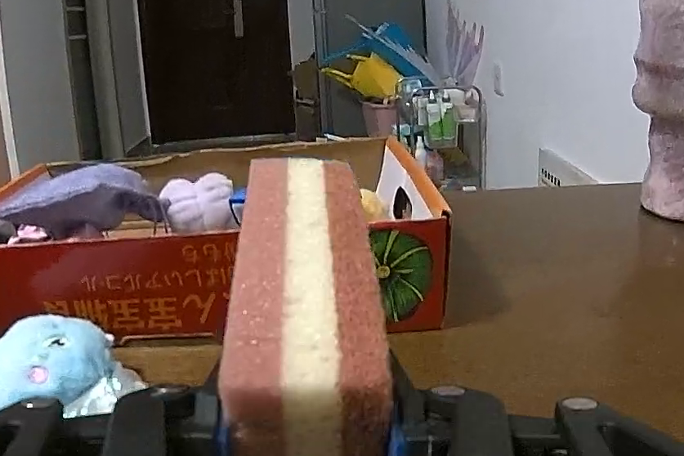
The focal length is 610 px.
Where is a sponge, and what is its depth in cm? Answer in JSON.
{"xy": [305, 384], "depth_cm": 9.8}
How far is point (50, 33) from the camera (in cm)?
306.6
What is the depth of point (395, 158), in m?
0.499
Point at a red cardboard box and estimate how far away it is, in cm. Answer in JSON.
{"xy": [145, 280], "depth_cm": 33.5}
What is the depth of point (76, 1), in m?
3.642
